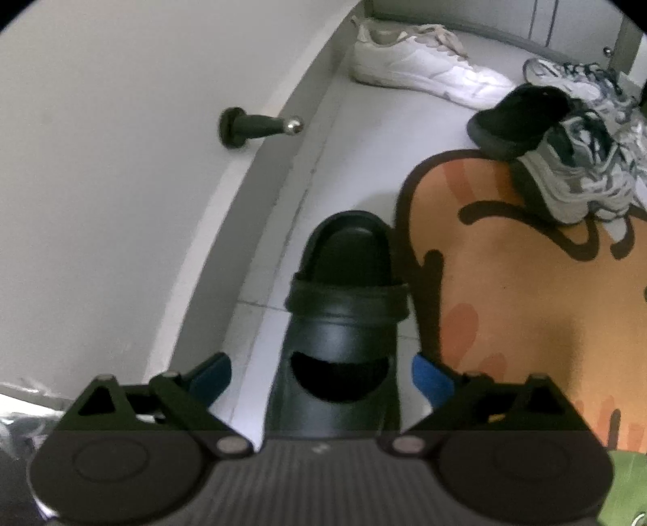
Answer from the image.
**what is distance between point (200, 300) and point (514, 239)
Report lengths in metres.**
0.324 metres

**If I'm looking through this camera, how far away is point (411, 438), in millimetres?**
61 millimetres

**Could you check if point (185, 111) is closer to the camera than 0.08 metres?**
no

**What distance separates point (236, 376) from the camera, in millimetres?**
277 millimetres

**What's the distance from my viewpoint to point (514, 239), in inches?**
11.0 inches

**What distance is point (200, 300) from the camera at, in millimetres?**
239 millimetres

